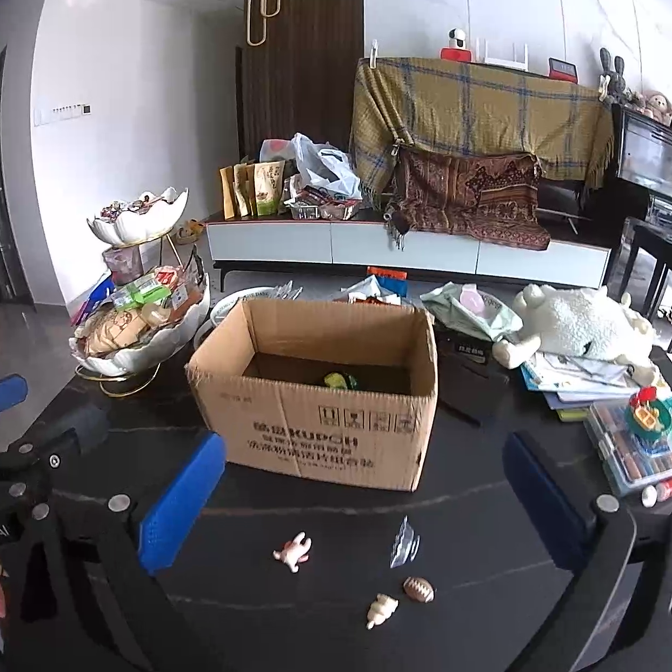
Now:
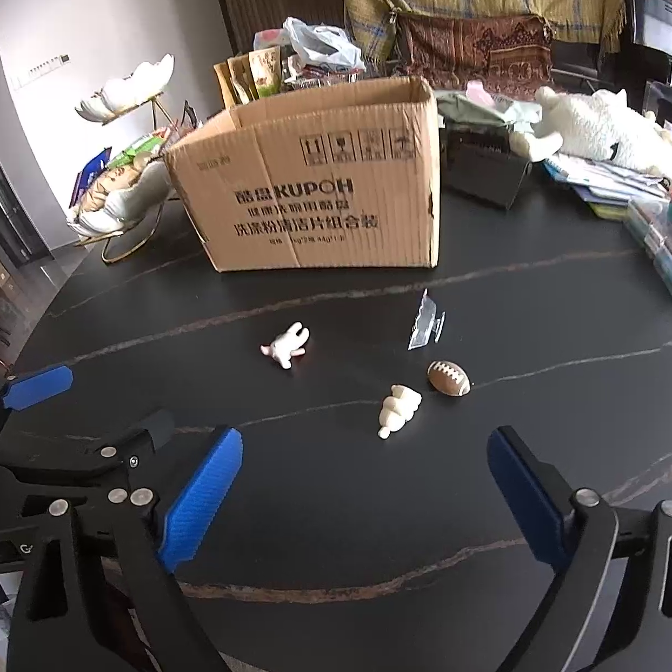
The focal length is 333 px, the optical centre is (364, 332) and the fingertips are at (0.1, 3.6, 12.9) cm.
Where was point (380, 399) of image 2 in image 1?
[367, 603]
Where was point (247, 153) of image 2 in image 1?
[269, 402]
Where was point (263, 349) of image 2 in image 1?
[275, 554]
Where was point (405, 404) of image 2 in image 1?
[387, 608]
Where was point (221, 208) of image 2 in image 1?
[238, 427]
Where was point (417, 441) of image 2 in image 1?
[394, 631]
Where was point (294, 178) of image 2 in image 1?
[309, 428]
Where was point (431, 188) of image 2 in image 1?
[421, 450]
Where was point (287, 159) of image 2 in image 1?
[305, 415]
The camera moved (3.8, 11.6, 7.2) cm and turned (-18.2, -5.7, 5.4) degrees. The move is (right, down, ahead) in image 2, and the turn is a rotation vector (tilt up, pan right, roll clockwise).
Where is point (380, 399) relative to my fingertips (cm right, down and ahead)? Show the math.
Same point in image 1: (367, 603)
Lens distortion: too large to triangulate
Depth by eye: about 22.7 cm
Right of the camera = (x - centre x) * depth / focal length = (380 - 364) * 22.7 / 333 = 1.1 cm
Down from the camera = (y - centre y) * depth / focal length = (399 - 332) * 22.7 / 333 = 4.6 cm
Offset = (right, down, depth) - fingertips = (1.1, 4.6, 22.7) - (0.1, 3.6, 12.9) = (1.0, 1.0, 9.8) cm
Between the fingers? no
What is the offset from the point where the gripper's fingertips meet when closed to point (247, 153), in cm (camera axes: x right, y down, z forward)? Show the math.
Same point in image 1: (269, 402)
Lens distortion: too large to triangulate
Depth by eye: about 22.2 cm
Right of the camera: about -9.2 cm
Down from the camera: about -14.0 cm
Offset = (right, down, depth) - fingertips = (-9.2, -14.0, 22.2) - (0.1, 3.6, 12.9) = (-9.3, -17.6, 9.3) cm
Between the fingers? no
